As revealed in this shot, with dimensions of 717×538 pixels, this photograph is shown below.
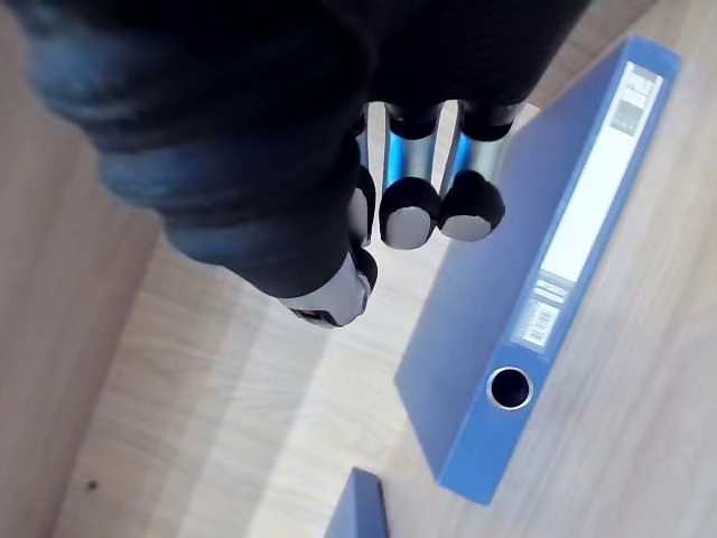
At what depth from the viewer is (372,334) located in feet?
1.377

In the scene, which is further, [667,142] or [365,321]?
[365,321]

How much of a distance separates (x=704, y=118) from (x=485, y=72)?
15.9 cm

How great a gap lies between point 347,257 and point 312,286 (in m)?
0.015

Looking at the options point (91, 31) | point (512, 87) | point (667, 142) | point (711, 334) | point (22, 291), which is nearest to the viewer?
point (91, 31)

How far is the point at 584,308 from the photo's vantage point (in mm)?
191

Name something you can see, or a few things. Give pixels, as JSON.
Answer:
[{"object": "blue folder", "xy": [528, 281]}]

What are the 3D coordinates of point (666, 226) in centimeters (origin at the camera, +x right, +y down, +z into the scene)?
(15.0, -2.6, 15.7)

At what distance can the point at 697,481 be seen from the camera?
11.1cm

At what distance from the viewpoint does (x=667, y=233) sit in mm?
155

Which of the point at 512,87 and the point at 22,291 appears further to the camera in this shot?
the point at 22,291

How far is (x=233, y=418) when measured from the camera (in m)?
0.426

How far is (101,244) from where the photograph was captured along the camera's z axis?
0.328 metres

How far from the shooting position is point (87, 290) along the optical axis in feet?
1.094

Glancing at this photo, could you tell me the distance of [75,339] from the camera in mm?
340

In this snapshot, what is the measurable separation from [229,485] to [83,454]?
0.192 meters

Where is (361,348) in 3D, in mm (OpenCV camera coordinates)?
(16, 82, 420)

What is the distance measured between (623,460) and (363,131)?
168mm
